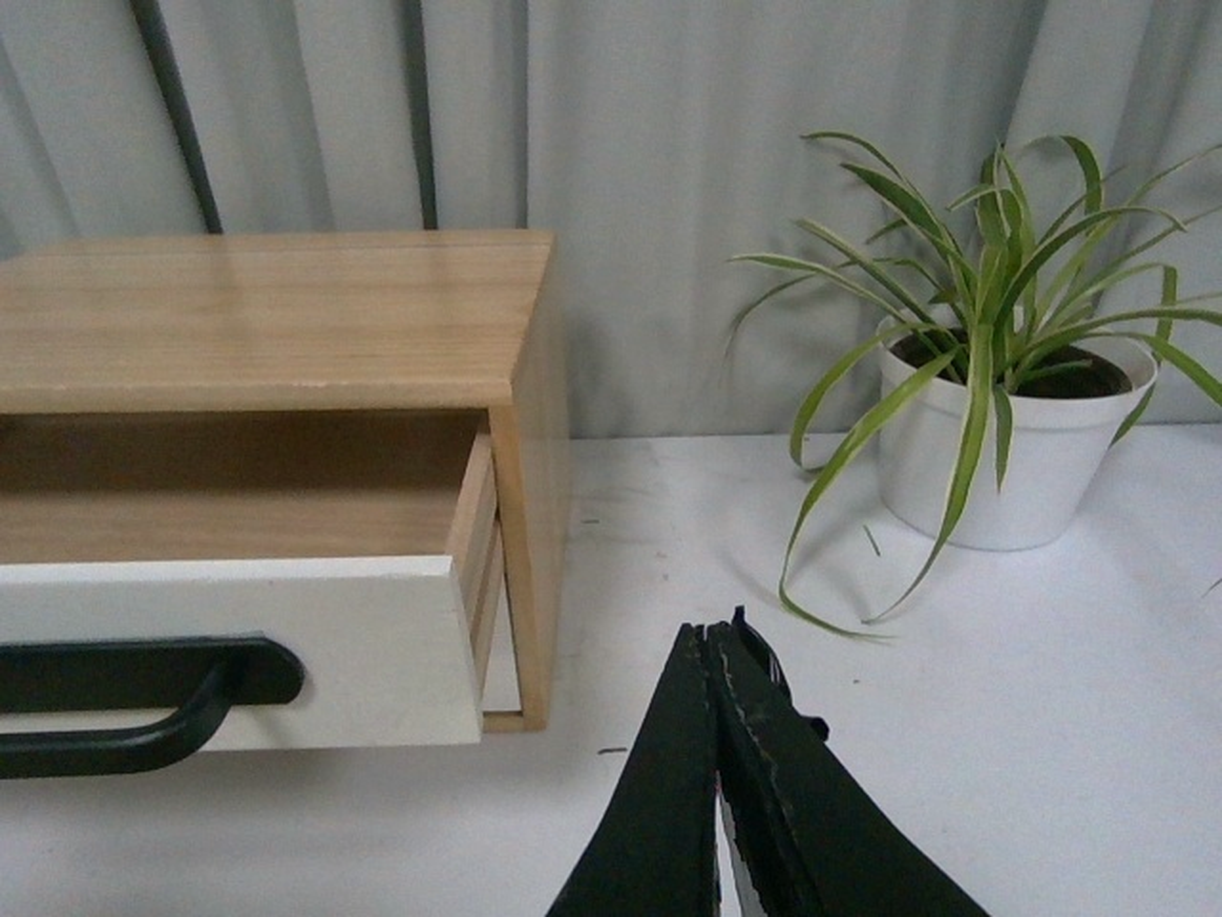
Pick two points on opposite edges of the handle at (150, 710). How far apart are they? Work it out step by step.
Physical span ≈ 3.5 cm
Opposite edges: (148, 642), (153, 768)
Span in pixels = √((153 − 148)² + (768 − 642)²) = 126 px
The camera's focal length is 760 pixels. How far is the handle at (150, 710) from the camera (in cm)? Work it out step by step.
Depth = focal length × physical span ÷ span in pixels = 760 × 3.5 ÷ 126 = 21.1 cm
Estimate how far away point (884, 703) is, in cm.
42.5
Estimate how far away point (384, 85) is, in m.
0.503
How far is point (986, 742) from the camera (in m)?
0.403
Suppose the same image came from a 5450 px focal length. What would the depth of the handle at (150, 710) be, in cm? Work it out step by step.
Depth = focal length × physical span ÷ span in pixels = 5450 × 3.5 ÷ 126 = 151.4 cm
